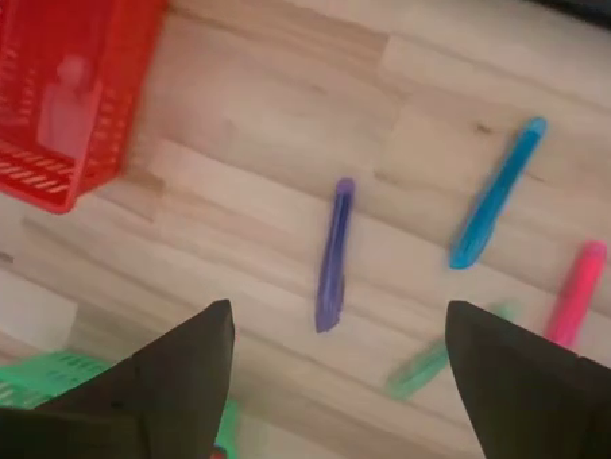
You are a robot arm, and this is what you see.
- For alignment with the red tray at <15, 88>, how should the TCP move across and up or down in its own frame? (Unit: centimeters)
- left by 18.0 centimeters, then up by 5.3 centimeters
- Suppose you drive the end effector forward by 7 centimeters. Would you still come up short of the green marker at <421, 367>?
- yes
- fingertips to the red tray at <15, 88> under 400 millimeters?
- yes
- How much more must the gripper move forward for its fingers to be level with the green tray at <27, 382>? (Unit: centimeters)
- about 9.8 centimeters
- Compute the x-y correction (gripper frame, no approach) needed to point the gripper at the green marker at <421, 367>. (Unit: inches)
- right by 2.4 inches, then down by 4.0 inches
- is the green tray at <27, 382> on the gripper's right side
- no
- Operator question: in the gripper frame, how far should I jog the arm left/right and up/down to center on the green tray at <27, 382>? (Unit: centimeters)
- left by 16.0 centimeters, then down by 9.7 centimeters
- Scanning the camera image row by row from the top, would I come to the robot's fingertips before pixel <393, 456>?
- yes
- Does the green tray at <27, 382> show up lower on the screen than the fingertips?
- yes
